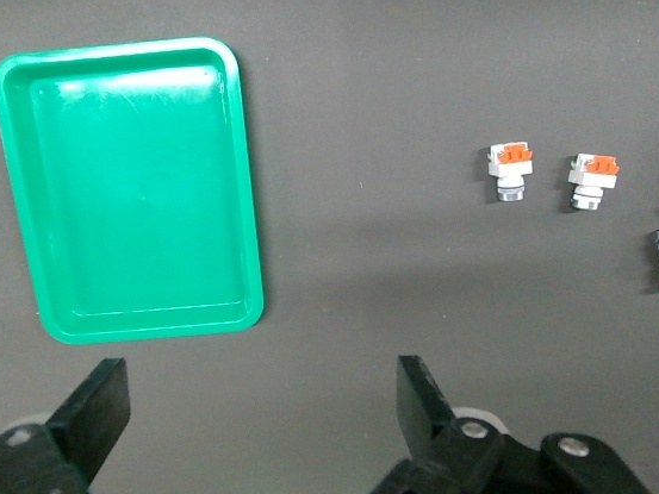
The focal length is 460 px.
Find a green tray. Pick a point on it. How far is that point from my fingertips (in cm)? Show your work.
Where the fingertips would meet: pixel (264, 387), depth ≈ 16.4 cm
Green tray: pixel (124, 137), depth ≈ 52.3 cm
Ahead = object depth - fingertip depth = 52.3 - 16.4 = 35.9 cm
Right of the fingertips ≈ -18.1 cm
Down from the fingertips ≈ -14.9 cm
Distance = √(ahead² + right² + down²) = √(35.9² + (-18.1)² + (-14.9)²) = 42.9 cm
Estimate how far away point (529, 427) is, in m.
0.603
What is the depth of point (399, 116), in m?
0.521
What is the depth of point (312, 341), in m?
0.576
